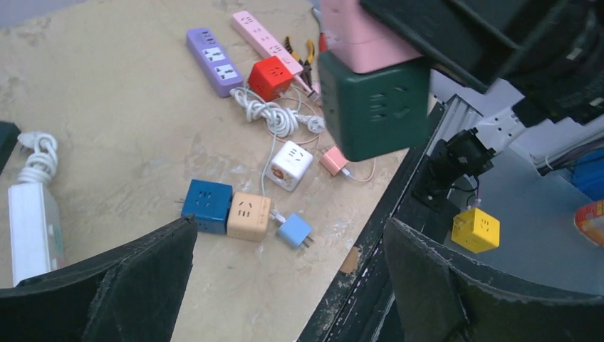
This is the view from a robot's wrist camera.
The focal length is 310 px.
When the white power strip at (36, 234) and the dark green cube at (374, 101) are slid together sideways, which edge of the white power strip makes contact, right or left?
Right.
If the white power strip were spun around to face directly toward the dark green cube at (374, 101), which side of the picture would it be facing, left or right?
Right.
